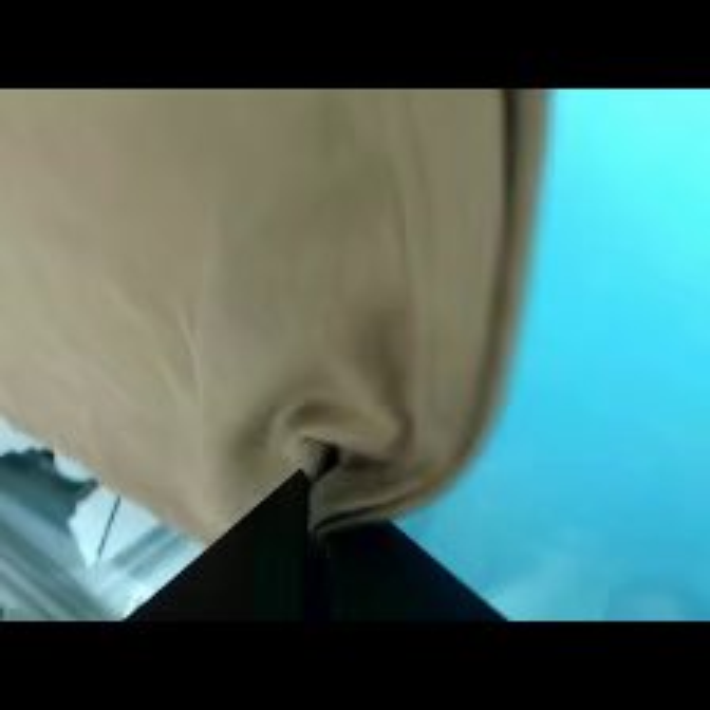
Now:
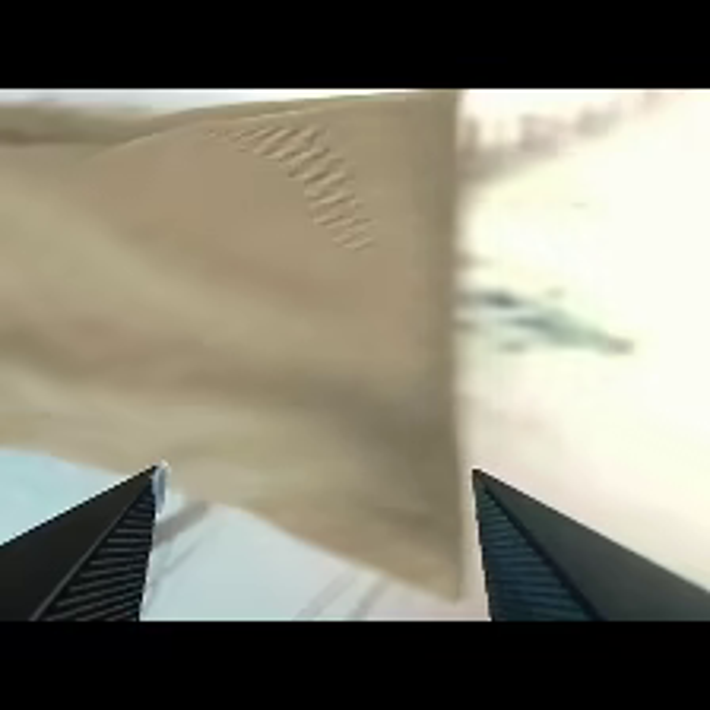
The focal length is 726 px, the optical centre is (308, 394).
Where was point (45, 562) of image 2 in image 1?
on the gripper
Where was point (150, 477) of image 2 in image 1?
on the gripper
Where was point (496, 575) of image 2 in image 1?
on the gripper
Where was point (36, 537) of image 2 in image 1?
on the gripper
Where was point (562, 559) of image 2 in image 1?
on the gripper
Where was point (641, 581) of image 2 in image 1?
on the gripper
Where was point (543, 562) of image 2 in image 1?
on the gripper
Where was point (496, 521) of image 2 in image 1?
on the gripper
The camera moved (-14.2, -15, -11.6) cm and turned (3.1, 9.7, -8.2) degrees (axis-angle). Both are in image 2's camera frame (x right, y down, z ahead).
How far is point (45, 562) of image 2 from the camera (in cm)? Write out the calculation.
Same point in image 1: it moves with the camera, so can't triangulate
Depth by eye ≈ 11.5 cm
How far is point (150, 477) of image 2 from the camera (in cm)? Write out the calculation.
Same point in image 1: it moves with the camera, so can't triangulate
Depth by eye ≈ 15.9 cm
